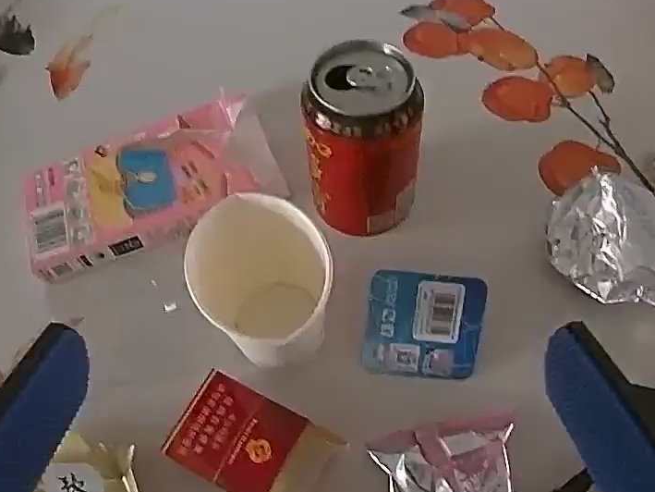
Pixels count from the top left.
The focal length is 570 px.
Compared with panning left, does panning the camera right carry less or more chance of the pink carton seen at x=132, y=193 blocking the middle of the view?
less
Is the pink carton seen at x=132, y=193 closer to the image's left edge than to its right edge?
yes
